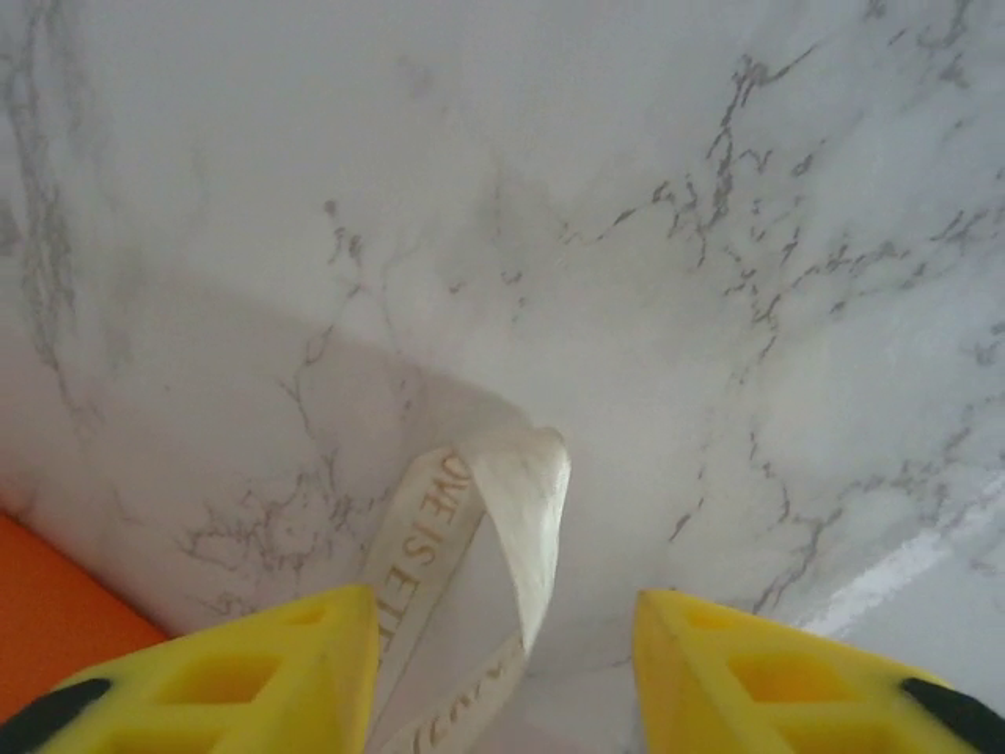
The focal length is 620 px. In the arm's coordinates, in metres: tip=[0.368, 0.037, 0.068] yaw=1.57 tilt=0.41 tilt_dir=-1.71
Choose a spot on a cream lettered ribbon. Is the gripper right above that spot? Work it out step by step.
Cream lettered ribbon: pixel (507, 475)
Where the gripper would land: (605, 455)
Error right in the picture: about -0.015 m
Error up in the picture: about 0.002 m
Picture right, in the arm's axes = (cos(yaw), sin(yaw)) = (cos(1.57), sin(1.57)) = (0.001, 1.000)
Picture up, in the arm's axes = (-sin(yaw), cos(yaw)) = (-1.000, 0.001)
Move = error right * picture right + error up * picture up = -0.015 * (0.001, 1.000) + 0.002 * (-1.000, 0.001) = (-0.002, -0.015) m
Goal = tip + move = (0.368, 0.037) + (-0.002, -0.015) = (0.366, 0.022) m
Length of the move = sqrt((-0.002)^2 + (-0.015)^2) = 0.015 m
Lined up (within 0.02 m)? 0.015 < 0.02, so yes
